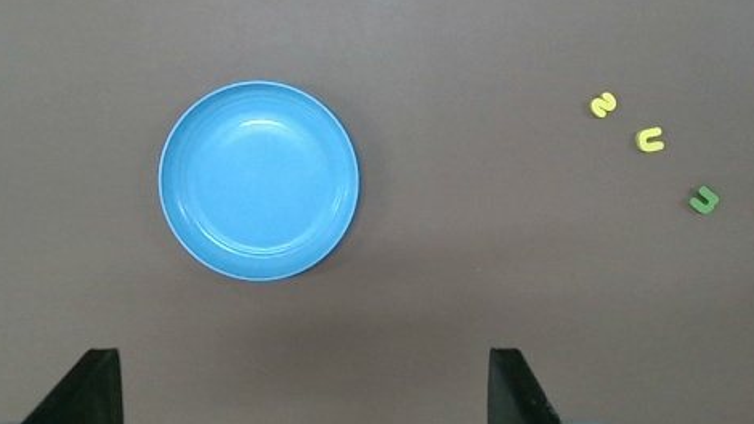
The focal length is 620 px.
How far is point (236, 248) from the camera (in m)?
0.632
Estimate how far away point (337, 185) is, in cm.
62.7
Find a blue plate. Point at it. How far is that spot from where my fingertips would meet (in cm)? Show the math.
Where the fingertips would meet: at (307, 361), depth ~ 16.4 cm
Blue plate: at (257, 163), depth ~ 63.0 cm
Forward = object depth - fingertip depth = 63.0 - 16.4 = 46.6 cm
Right of the fingertips ~ -8.0 cm
Down from the fingertips ~ -2.5 cm
Straight-line distance = sqrt(forward**2 + right**2 + down**2) = sqrt(46.6**2 + (-8.0)**2 + (-2.5)**2) = 47.3 cm
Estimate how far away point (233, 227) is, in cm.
63.2
